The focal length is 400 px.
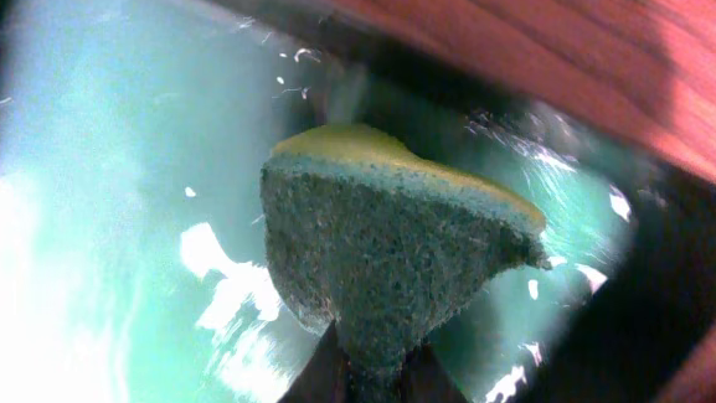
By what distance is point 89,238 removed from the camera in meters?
0.121

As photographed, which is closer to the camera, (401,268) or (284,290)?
(401,268)

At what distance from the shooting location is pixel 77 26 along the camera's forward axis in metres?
0.103

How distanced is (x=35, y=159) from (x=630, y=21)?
0.166 metres

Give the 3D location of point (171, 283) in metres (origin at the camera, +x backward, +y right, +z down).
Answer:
(-0.125, -0.057, 0.025)

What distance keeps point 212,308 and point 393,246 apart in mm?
76

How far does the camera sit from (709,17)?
103mm

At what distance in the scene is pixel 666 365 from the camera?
0.134 meters

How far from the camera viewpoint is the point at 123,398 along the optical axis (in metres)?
0.139

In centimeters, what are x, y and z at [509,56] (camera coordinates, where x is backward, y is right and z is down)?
(-10.6, 4.1, -3.9)

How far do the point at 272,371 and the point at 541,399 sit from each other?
0.304 feet

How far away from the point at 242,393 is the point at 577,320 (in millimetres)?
114

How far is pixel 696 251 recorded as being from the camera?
122mm

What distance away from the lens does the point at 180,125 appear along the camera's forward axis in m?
0.110

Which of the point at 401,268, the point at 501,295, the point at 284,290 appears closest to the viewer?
the point at 401,268

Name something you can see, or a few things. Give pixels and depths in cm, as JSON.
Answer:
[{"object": "wet green rectangular tray", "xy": [87, 160], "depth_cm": 11.3}, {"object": "yellow-and-green sponge", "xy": [396, 239], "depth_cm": 7.9}]

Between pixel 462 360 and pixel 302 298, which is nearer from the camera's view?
pixel 302 298

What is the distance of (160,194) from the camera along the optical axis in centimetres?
11.6
